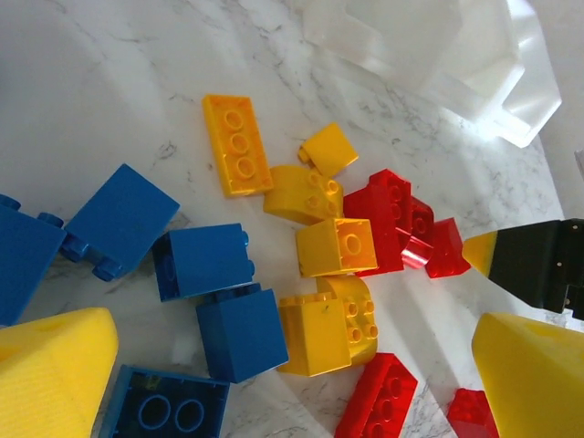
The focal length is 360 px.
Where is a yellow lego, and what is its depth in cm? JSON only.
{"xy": [232, 125], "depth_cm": 22.8}
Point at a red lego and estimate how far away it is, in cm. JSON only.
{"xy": [378, 406], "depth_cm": 22.5}
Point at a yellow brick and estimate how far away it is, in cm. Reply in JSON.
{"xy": [335, 246], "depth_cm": 20.8}
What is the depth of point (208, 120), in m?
0.220
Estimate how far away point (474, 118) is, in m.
0.398
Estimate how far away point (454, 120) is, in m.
0.432
